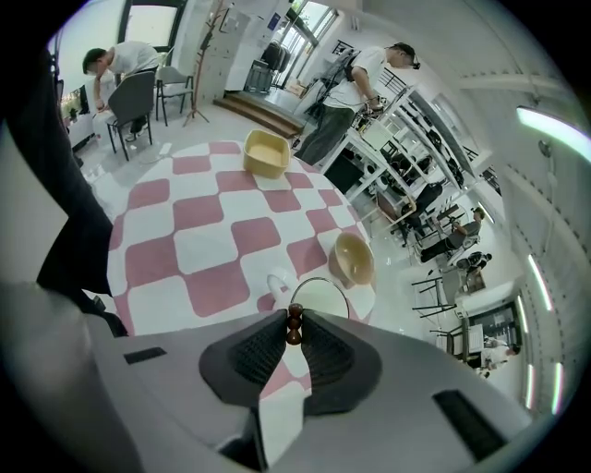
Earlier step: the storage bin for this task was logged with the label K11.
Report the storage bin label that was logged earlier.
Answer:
K11
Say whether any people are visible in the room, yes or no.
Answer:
Yes, several people are visible.
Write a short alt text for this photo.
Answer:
A gripper's wide-angle view of a checked tabletop holding a few containers, with people in the bright room beyond.
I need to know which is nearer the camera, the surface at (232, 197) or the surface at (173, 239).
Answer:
The surface at (173, 239)
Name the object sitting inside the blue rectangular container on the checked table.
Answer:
The rectangular container is yellow, not blue, and looks empty.
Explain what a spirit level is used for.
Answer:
A spirit level is used to check whether a surface is perfectly horizontal or vertical.
